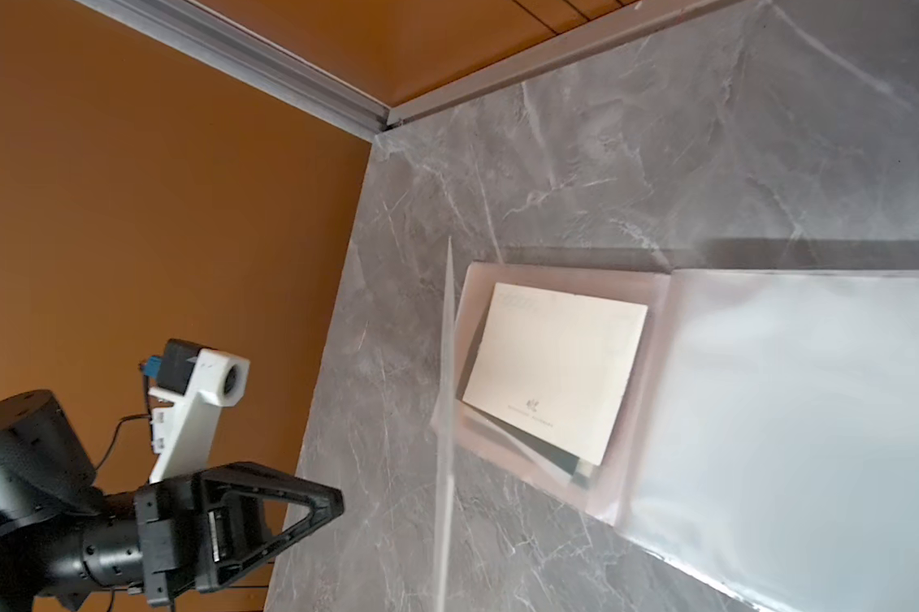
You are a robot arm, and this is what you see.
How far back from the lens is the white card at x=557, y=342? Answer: about 14.7 in
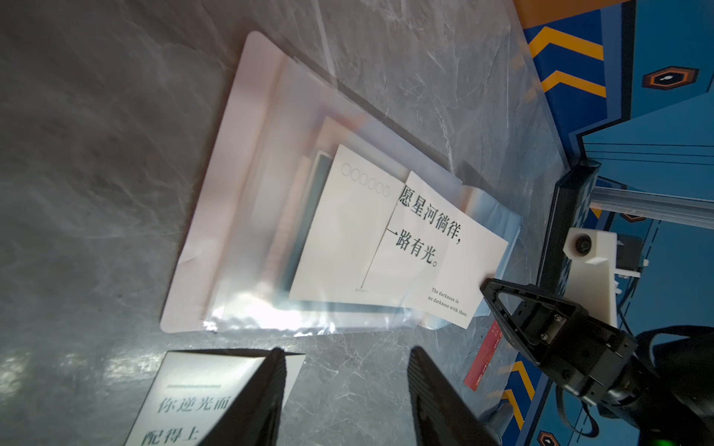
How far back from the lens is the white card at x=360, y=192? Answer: about 6.4 in
